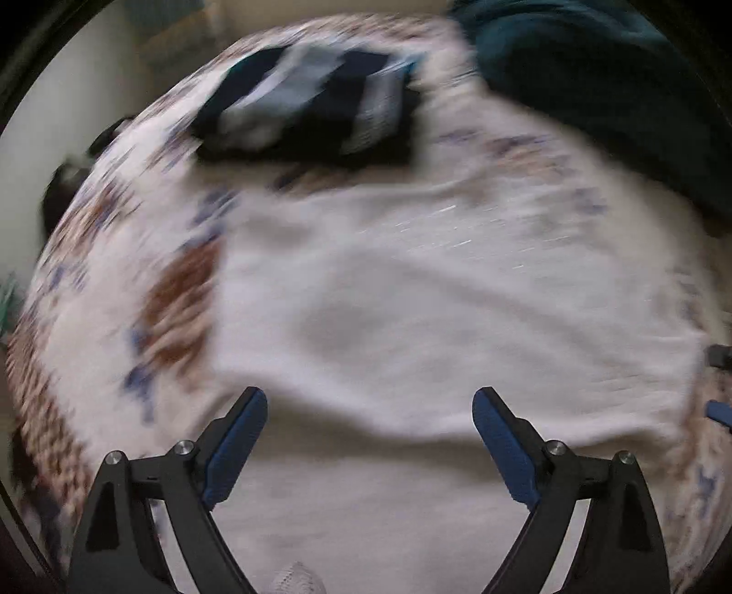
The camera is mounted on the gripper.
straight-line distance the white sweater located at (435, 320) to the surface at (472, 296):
0.046 meters
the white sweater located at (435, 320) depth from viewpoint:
0.249 meters
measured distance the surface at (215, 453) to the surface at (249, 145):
0.353 meters
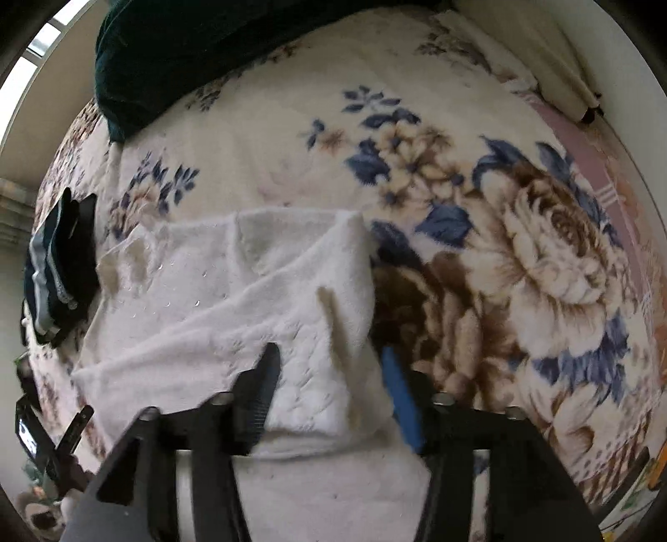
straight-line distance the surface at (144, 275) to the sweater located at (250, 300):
0.172 meters
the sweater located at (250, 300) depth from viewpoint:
0.221 meters
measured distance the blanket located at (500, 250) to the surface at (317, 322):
0.170 meters
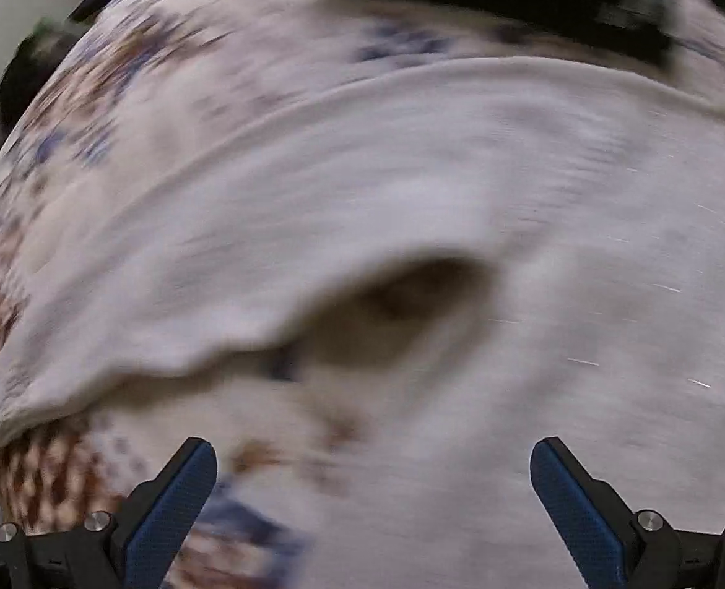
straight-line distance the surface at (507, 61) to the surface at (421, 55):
0.067 meters
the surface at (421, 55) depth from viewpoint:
0.254 meters
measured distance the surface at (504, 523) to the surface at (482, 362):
0.091 meters
